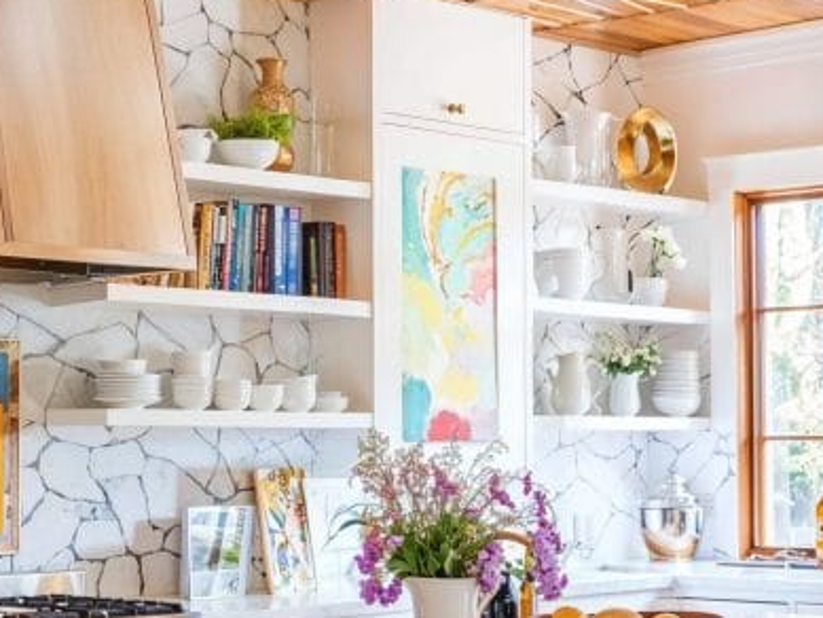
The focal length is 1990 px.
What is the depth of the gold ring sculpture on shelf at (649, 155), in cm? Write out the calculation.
Edge pixels: (645, 107), (645, 193)
Physical span ≈ 30.4 cm
Apparent span = 193 - 107 = 86 px
Distance = focal length * physical span / apparent span = 1990 * 30.4 / 86 = 703.4 cm
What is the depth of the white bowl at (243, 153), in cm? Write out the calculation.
Edge pixels: (213, 152), (280, 154)
Physical span ≈ 19.4 cm
Apparent span = sqrt((280 - 213)^2 + (154 - 152)^2) = 67 px
Distance = focal length * physical span / apparent span = 1990 * 19.4 / 67 = 576.2 cm
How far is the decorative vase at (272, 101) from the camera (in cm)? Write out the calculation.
Edge pixels: (261, 56), (289, 170)
Physical span ≈ 34.7 cm
Apparent span = sqrt((289 - 261)^2 + (170 - 56)^2) = 117 px
Distance = focal length * physical span / apparent span = 1990 * 34.7 / 117 = 590.2 cm
